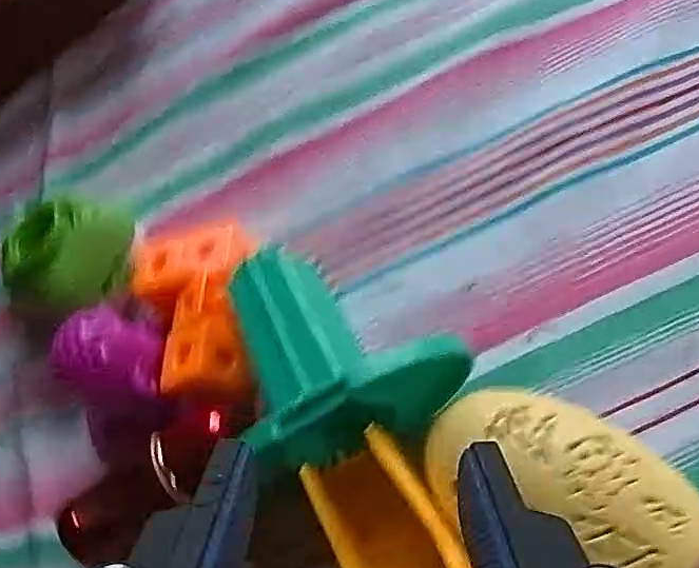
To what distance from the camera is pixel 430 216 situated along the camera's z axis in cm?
21.0

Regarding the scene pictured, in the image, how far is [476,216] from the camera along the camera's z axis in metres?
0.203

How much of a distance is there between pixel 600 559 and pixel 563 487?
0.018 m

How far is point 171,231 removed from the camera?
25.4 centimetres

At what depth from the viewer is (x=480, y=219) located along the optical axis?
202 mm

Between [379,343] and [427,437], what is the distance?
0.042 m

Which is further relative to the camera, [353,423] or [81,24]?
[81,24]

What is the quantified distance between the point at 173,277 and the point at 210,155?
7.3cm

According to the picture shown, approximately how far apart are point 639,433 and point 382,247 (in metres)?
0.101

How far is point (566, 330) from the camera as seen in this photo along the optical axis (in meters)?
0.174

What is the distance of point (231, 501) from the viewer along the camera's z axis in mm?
97

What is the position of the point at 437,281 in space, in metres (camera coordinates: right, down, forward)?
(0.027, -0.001, 0.198)

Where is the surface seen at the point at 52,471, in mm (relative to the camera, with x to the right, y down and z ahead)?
(-112, 71, 220)

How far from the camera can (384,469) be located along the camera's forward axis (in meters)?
0.159

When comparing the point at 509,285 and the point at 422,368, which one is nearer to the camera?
the point at 422,368

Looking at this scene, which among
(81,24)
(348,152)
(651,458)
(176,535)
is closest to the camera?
(176,535)

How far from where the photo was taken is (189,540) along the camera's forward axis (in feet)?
0.284

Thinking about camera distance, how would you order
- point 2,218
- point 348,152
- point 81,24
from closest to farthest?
point 348,152 → point 2,218 → point 81,24

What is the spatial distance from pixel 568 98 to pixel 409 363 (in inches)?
4.66

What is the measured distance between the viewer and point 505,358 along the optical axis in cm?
17.8

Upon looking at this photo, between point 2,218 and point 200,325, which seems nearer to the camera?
point 200,325

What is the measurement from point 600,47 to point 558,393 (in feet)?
0.430

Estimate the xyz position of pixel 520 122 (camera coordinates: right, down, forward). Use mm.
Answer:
(59, -56, 214)
